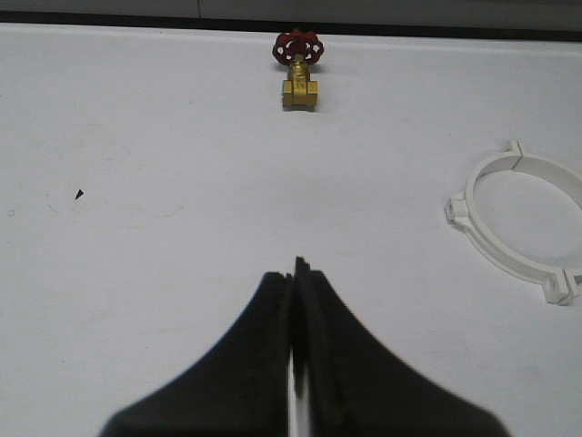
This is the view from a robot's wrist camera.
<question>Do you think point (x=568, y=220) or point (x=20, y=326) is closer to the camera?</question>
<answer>point (x=20, y=326)</answer>
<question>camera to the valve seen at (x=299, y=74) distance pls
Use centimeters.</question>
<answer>44.4</answer>
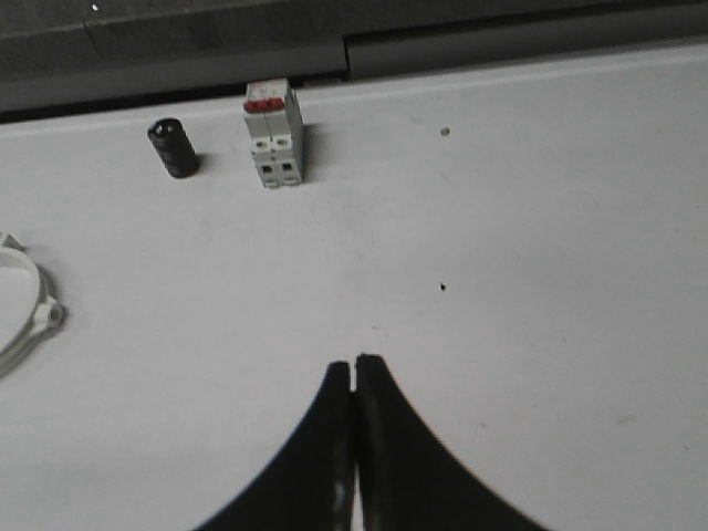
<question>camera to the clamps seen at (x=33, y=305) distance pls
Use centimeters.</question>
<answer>40.8</answer>
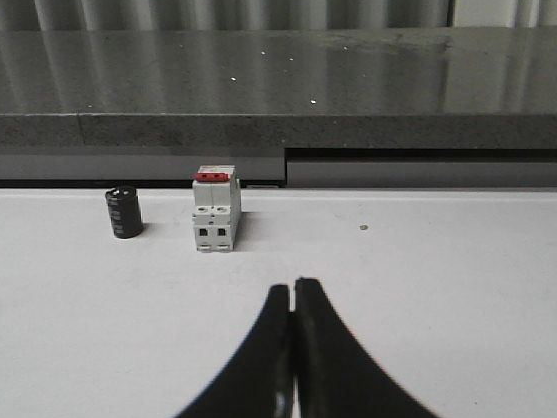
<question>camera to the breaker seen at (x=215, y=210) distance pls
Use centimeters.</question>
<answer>46.5</answer>
